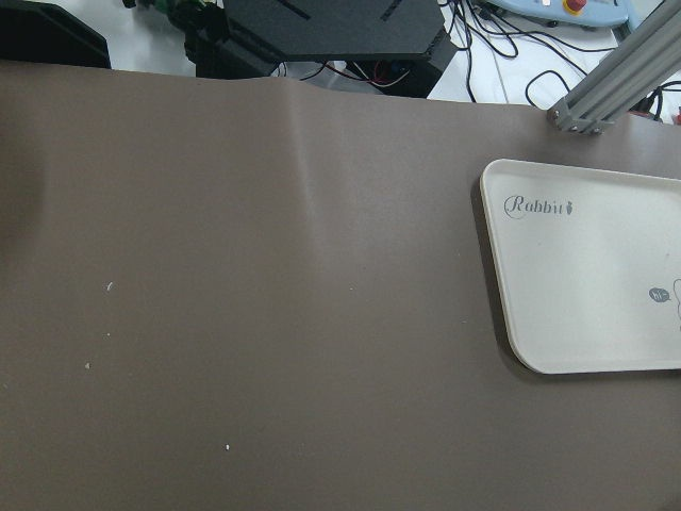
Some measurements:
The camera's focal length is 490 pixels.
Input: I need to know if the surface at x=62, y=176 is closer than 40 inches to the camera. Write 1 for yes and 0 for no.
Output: 1
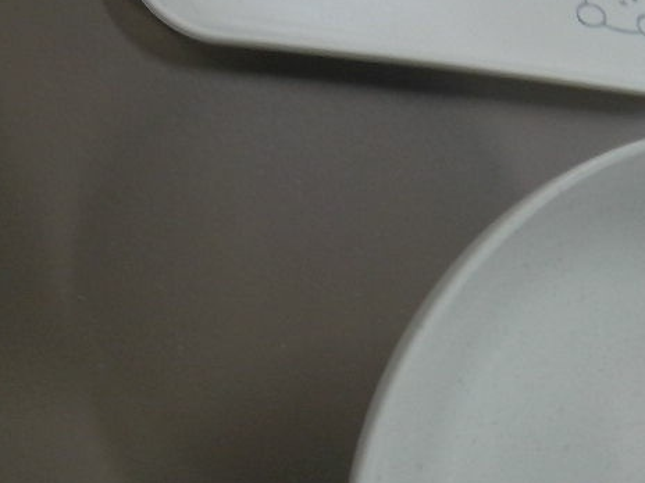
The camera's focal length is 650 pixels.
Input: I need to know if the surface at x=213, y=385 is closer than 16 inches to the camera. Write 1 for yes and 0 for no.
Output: 1
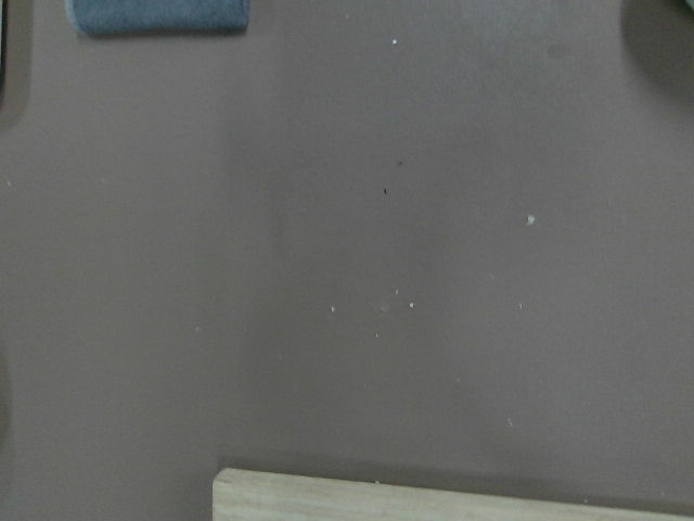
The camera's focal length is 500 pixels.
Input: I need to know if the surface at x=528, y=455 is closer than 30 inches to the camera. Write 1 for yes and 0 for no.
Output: 1
